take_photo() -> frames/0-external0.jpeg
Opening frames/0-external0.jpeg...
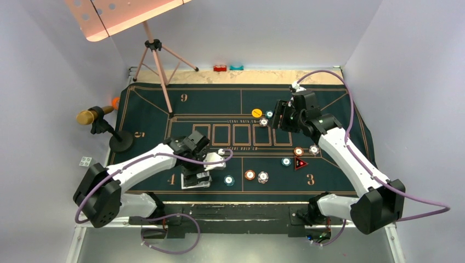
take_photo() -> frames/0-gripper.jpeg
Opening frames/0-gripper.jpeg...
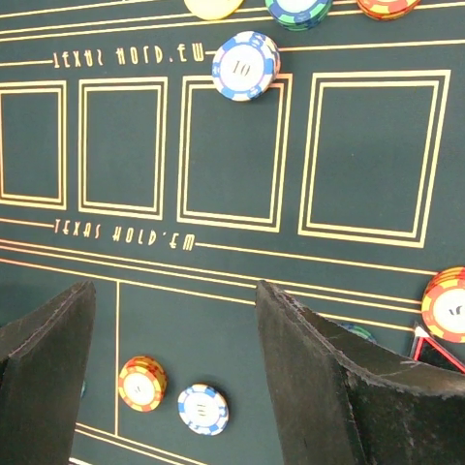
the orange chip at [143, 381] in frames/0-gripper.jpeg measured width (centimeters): 4.3
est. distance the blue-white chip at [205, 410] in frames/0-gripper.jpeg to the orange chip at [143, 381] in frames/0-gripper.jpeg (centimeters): 5.4
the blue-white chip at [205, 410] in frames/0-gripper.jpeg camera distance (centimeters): 33.2
